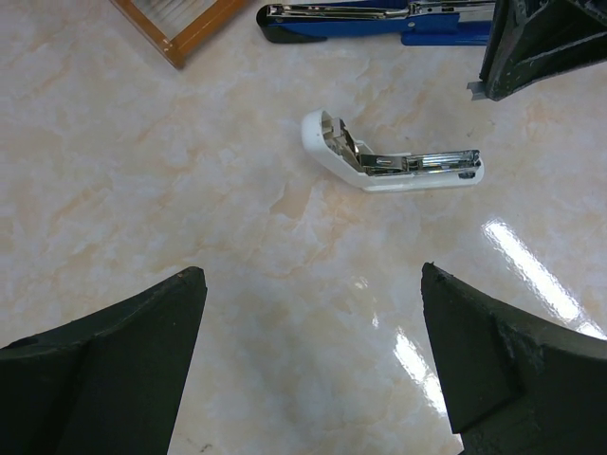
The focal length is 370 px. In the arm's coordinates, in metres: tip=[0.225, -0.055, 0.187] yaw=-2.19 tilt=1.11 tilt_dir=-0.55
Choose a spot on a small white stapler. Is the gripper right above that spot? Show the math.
Small white stapler: pixel (344, 155)
Spot straight below the gripper: (340, 297)
Error right in the image: about 0.009 m
Error up in the image: about 0.094 m
Image right, in the arm's axes = (cos(yaw), sin(yaw)) = (cos(-2.19), sin(-2.19)) = (-0.580, -0.814)
Image up, in the arm's axes = (-sin(yaw), cos(yaw)) = (0.814, -0.580)
Move = error right * image right + error up * image up = 0.009 * (-0.580, -0.814) + 0.094 * (0.814, -0.580) = (0.071, -0.062) m
Target = tip + move = (0.225, -0.055) + (0.071, -0.062) = (0.296, -0.117) m
Distance to move = sqrt(0.071^2 + (-0.062)^2) = 0.094 m
Lined up (within 0.02 m)? 0.094 >= 0.02, so no
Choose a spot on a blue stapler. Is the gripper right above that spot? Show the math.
Blue stapler: pixel (424, 23)
Spot straight below the gripper: (340, 297)
Error right in the image: about 0.082 m
Error up in the image: about 0.242 m
Image right, in the arm's axes = (cos(yaw), sin(yaw)) = (cos(-2.19), sin(-2.19)) = (-0.580, -0.814)
Image up, in the arm's axes = (-sin(yaw), cos(yaw)) = (0.814, -0.580)
Move = error right * image right + error up * image up = 0.082 * (-0.580, -0.814) + 0.242 * (0.814, -0.580) = (0.149, -0.207) m
Target = tip + move = (0.225, -0.055) + (0.149, -0.207) = (0.374, -0.262) m
Distance to move = sqrt(0.149^2 + (-0.207)^2) = 0.255 m
Lined up (within 0.02 m)? 0.255 >= 0.02, so no
